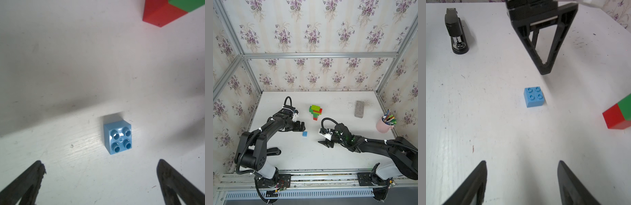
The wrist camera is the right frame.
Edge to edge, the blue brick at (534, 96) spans 36 millimetres.
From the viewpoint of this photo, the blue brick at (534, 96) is 220 millimetres away.
